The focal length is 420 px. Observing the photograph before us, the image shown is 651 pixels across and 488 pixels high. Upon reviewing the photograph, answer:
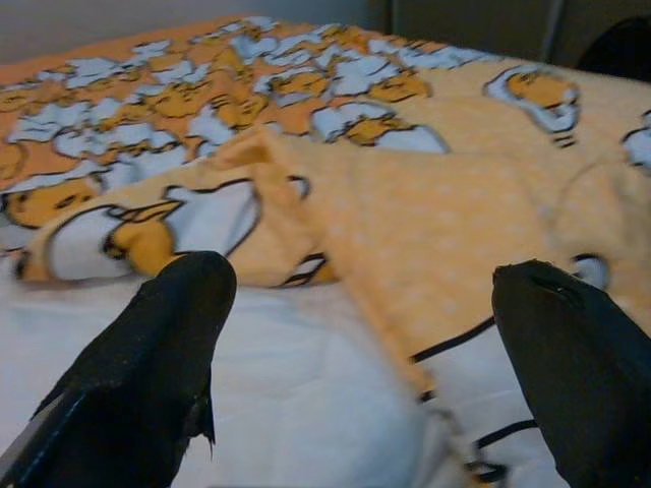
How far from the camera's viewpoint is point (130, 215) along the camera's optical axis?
401 millimetres

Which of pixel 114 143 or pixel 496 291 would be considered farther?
pixel 114 143

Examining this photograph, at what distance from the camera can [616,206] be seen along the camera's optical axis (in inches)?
18.06

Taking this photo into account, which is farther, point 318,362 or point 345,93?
point 345,93

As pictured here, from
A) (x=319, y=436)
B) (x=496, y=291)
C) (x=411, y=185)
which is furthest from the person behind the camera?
(x=411, y=185)

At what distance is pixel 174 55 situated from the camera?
966 millimetres

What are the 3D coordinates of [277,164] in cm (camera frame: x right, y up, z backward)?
(-5.3, 8.1, -41.9)

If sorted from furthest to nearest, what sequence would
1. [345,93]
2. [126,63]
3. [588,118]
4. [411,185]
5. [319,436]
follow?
[126,63] > [345,93] > [588,118] > [411,185] > [319,436]

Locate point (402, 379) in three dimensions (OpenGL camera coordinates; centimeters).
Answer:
(5.6, -10.5, -32.0)

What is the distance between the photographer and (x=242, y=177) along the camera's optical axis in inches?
18.27

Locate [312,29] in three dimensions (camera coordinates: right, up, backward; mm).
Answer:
(-43, 535, -1025)

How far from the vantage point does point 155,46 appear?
1.04 meters

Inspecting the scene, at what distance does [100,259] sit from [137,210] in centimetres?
5.8

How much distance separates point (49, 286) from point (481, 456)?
411mm

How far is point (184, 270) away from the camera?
87 mm

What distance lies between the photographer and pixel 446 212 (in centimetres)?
34.5

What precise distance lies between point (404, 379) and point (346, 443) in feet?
0.21

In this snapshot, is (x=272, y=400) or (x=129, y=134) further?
(x=129, y=134)

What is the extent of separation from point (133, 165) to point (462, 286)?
1.476 ft

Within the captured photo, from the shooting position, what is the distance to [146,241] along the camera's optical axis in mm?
389

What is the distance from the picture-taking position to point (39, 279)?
0.39m

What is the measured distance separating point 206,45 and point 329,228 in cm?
85.1

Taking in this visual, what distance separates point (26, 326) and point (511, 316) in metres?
0.42
